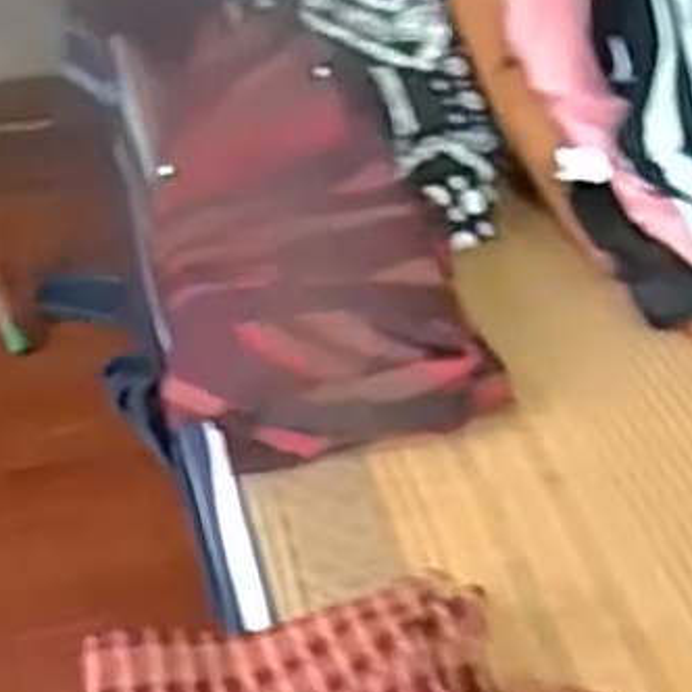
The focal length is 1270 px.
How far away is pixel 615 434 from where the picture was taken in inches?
24.28

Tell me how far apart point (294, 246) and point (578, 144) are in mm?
189

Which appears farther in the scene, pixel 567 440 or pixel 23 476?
pixel 23 476

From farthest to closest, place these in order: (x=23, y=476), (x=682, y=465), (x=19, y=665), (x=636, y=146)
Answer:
(x=23, y=476) > (x=19, y=665) > (x=636, y=146) > (x=682, y=465)

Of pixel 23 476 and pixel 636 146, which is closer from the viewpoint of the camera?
pixel 636 146

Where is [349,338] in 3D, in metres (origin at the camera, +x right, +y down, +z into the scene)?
(0.002, -0.003, 0.596)

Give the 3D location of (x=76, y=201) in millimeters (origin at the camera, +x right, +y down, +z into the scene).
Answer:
(-322, -173, 1546)

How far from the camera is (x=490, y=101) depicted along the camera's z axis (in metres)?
0.767

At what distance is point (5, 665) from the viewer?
3.328 feet

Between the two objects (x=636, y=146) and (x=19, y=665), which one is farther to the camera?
(x=19, y=665)

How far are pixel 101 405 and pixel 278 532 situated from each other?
72.6cm

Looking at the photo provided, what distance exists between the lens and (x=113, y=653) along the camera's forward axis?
48.0 cm

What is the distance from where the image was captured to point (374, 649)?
0.467 meters

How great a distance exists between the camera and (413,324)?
60.4cm

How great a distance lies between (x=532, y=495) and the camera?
58.2cm

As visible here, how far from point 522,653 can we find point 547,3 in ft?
1.329

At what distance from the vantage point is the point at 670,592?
1.768 feet

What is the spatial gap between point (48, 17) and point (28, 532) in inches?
23.43

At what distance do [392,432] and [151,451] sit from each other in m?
0.631

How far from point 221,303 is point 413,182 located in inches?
6.02

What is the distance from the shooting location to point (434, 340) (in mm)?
601

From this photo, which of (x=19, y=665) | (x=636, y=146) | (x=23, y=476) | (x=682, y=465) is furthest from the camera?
(x=23, y=476)

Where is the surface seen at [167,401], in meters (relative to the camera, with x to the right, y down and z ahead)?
(-0.081, 0.026, 0.587)
